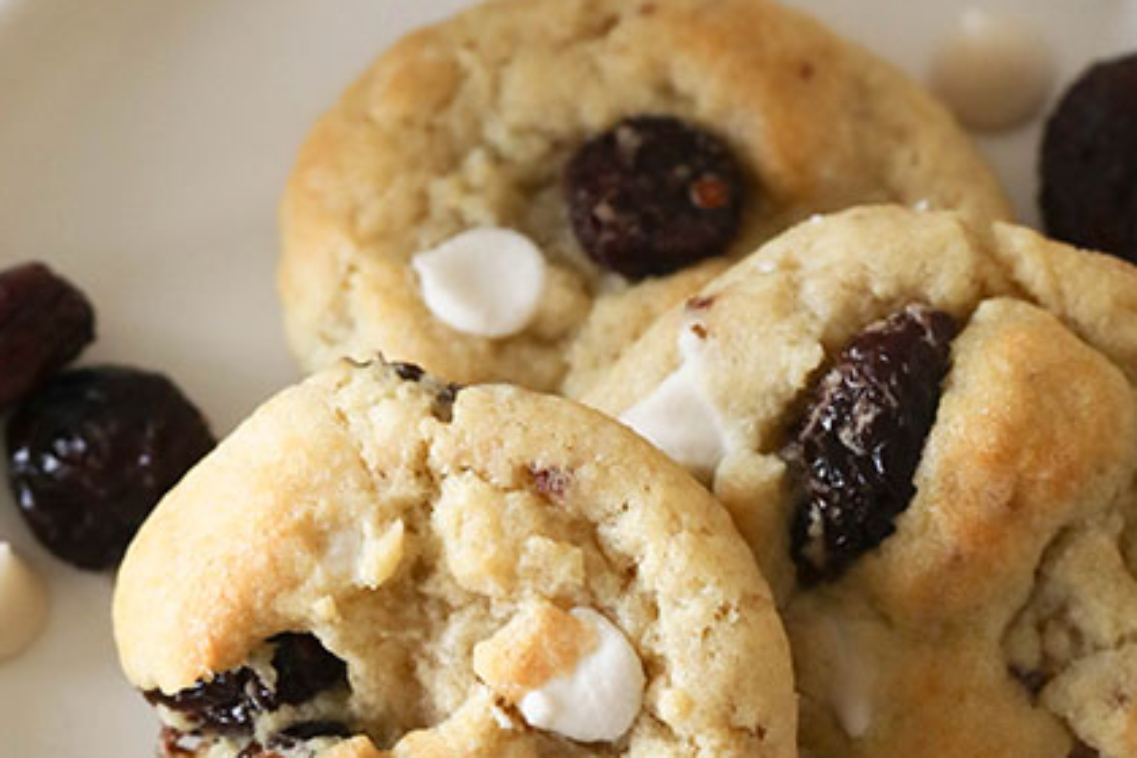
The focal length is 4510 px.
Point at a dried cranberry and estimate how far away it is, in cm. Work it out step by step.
Position in the image: (864, 437)
Opposite edges: (805, 580), (921, 301)
Span in the image = sqrt((921 - 805)**2 + (580 - 301)**2) = 302 px
Actual span ~ 2.4 cm
Depth = focal length * actual span / span in the image = 4510 * 2.4 / 302 = 35.8 cm
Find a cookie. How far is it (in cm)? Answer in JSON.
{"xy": [997, 577], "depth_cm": 35.4}
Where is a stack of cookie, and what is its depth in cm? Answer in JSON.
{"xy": [699, 548], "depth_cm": 34.4}
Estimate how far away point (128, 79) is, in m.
0.400
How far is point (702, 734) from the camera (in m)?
0.341
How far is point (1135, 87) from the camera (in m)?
0.392
